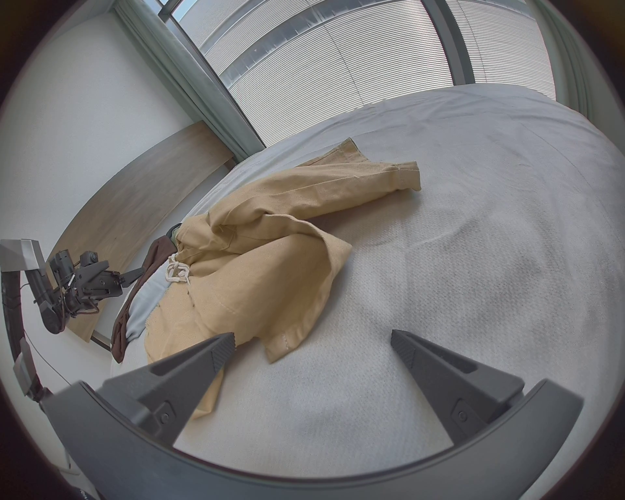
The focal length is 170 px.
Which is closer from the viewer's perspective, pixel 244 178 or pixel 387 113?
pixel 387 113

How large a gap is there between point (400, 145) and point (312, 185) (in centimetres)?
19.3

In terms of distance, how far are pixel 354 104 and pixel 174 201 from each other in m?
1.201

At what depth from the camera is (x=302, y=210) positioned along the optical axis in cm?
12.2

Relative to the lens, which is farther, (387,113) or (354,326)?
(387,113)

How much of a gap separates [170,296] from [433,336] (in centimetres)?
33.6

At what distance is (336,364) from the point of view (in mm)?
86

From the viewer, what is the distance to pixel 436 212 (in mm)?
110

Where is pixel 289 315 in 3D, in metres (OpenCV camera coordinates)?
(-0.016, 0.047, 0.116)

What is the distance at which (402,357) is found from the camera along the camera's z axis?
0.226ft

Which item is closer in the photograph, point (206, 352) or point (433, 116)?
point (206, 352)

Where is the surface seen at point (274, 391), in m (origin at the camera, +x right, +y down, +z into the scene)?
(-0.025, 0.093, 0.090)

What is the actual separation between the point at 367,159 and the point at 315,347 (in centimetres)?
24.5

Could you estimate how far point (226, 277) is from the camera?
0.365 ft

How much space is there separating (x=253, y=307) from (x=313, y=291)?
42 mm

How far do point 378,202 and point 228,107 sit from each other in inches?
50.51

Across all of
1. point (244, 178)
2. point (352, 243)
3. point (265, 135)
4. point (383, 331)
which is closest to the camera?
point (383, 331)

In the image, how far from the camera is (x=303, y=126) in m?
0.978

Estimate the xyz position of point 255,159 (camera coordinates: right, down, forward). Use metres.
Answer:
(-0.323, -0.518, 0.863)

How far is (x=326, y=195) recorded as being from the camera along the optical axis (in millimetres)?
120

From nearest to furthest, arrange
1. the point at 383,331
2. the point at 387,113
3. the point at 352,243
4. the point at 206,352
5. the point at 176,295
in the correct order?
the point at 206,352 → the point at 383,331 → the point at 352,243 → the point at 176,295 → the point at 387,113

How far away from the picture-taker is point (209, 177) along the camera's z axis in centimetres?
98.9

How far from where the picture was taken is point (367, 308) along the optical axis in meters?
0.099
